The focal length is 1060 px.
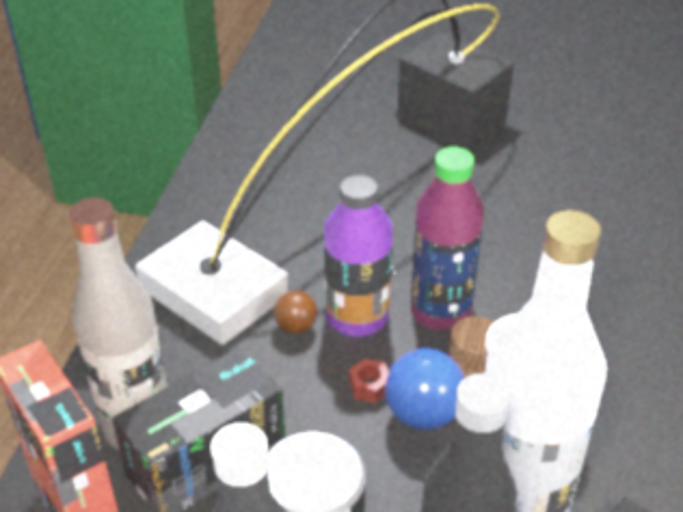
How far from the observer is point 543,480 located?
711 mm

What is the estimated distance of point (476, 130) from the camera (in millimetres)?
1159

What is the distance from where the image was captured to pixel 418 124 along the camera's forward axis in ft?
3.928

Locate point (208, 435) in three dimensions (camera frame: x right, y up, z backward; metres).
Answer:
(-0.101, -0.135, -0.789)

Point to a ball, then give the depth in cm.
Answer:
(424, 389), 83.8 cm

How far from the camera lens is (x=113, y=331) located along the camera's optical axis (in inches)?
30.40

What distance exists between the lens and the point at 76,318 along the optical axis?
780 millimetres

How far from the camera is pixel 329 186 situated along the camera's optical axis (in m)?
1.127

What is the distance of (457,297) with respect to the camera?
94.3 cm

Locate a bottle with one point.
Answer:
(357, 260)

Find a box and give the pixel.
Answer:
[61,452]

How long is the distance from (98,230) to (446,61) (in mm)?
547

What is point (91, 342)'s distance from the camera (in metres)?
0.781

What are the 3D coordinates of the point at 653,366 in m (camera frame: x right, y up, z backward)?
(0.276, -0.098, -0.935)
